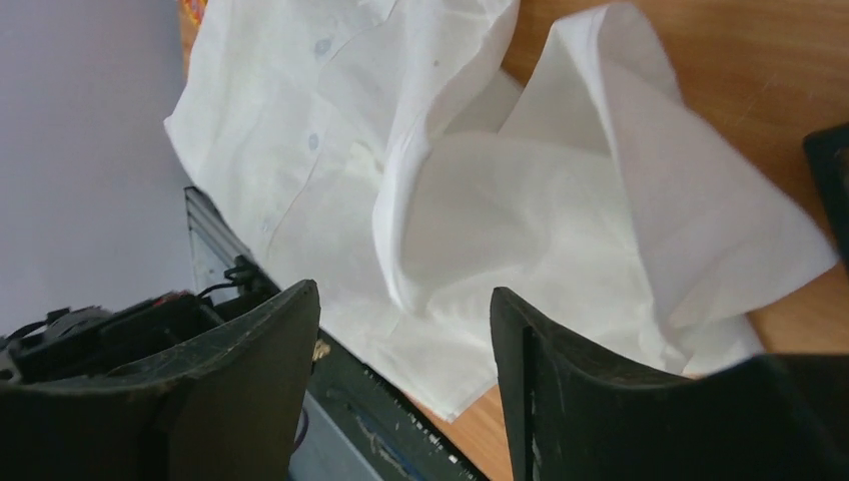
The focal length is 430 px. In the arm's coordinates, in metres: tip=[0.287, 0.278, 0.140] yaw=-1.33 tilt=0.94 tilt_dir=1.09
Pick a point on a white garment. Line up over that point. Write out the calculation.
White garment: pixel (591, 204)
Spot straight below the gripper: (529, 239)
Error right in the image ≈ 0.021 m
Error up in the image ≈ 0.018 m
Image right, in the arm's axes = (cos(yaw), sin(yaw)) = (cos(-1.33), sin(-1.33)) = (0.238, -0.971)
Image up, in the arm's axes = (-sin(yaw), cos(yaw)) = (0.971, 0.238)
Move = error right · image right + error up · image up = 0.021 · (0.238, -0.971) + 0.018 · (0.971, 0.238) = (0.022, -0.016) m
Goal = tip + move = (0.287, 0.278) + (0.022, -0.016) = (0.309, 0.262) m
Length of the move = √(0.022² + (-0.016)²) = 0.027 m
Lined up already (within 0.02 m)? 0.027 ≥ 0.02, so no
